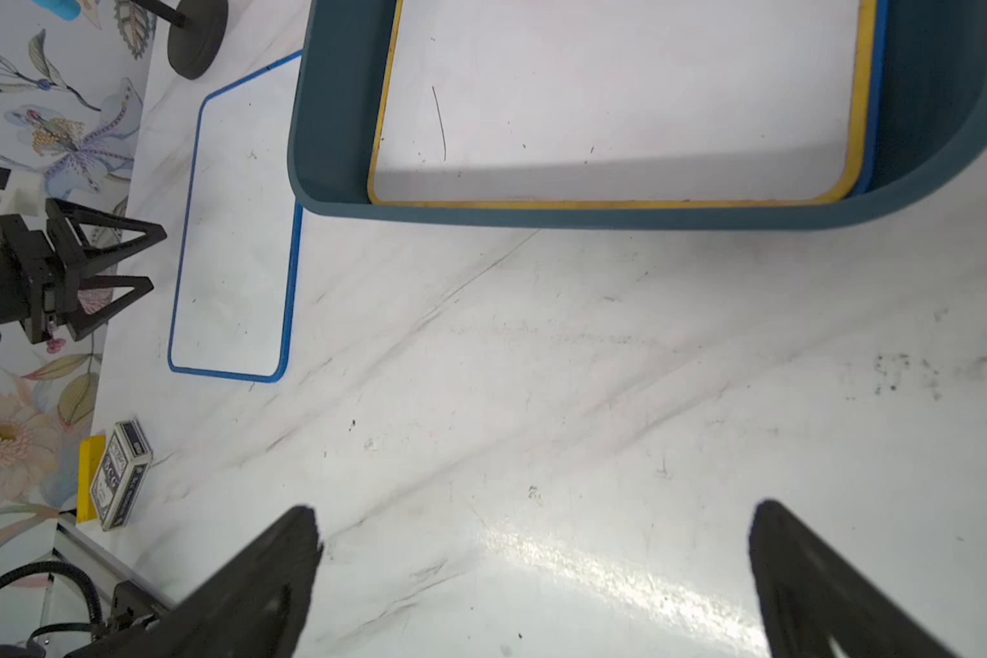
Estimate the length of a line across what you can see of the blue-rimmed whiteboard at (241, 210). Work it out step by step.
Real size ≈ 31.5 cm
Opposite edges: (225, 377), (256, 71)
Size in pixels = √((256 − 225)² + (377 − 71)²) = 308 px
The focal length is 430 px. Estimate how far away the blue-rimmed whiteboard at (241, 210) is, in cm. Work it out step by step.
Distance = focal length × real size / size in pixels = 430 × 31.5 / 308 = 44.0 cm
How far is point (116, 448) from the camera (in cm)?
49.7
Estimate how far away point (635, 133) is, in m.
0.251
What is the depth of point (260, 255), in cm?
43.1
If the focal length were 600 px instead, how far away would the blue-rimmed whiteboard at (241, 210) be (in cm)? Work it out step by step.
Distance = focal length × real size / size in pixels = 600 × 31.5 / 308 = 61.4 cm
